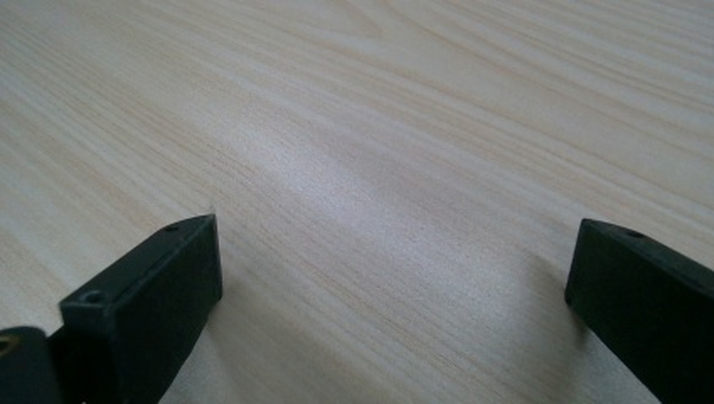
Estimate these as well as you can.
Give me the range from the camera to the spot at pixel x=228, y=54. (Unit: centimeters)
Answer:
13.9 centimeters.
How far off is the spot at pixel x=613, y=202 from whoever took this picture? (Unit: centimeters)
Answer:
Roughly 10.9 centimeters from the viewpoint.
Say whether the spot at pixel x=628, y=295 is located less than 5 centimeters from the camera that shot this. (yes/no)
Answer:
no
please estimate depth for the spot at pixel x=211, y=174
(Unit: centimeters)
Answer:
It's roughly 11.4 centimeters from the lens.
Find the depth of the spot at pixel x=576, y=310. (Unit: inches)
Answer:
I'd estimate 3.6 inches.
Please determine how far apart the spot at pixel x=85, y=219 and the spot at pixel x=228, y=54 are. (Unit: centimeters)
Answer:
The distance is about 7.6 centimeters.
